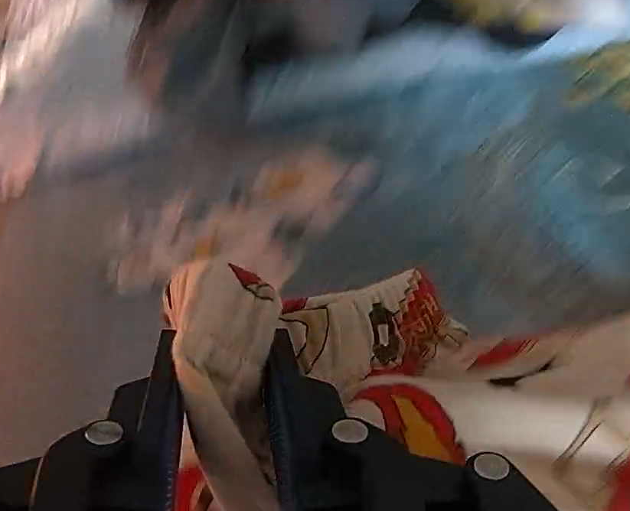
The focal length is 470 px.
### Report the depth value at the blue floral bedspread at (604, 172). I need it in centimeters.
26.3 centimeters from the camera.

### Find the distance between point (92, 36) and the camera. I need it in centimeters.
Roughly 61.2 centimeters from the viewpoint.

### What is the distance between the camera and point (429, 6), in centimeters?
About 33.1 centimeters.

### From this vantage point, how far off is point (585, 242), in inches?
About 9.4 inches from the camera.

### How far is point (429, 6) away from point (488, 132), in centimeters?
~11.3 centimeters

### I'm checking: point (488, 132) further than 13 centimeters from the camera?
Yep

